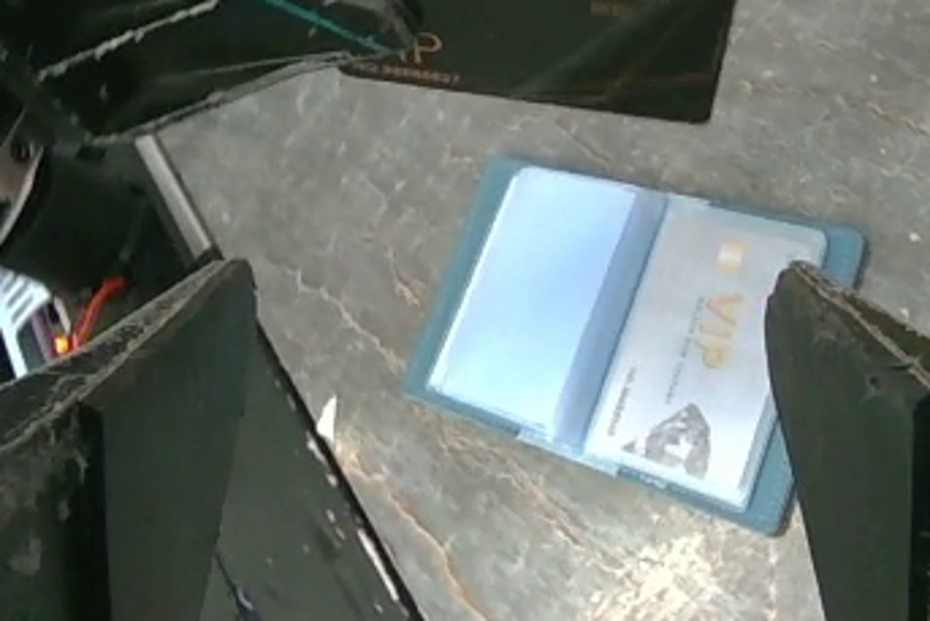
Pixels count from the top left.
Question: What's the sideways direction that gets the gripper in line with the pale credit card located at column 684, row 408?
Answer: right

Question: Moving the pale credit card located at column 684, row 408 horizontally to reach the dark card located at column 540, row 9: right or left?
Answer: left

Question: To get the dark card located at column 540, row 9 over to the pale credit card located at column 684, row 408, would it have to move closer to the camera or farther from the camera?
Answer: farther

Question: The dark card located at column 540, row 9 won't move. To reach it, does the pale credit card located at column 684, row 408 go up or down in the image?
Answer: up

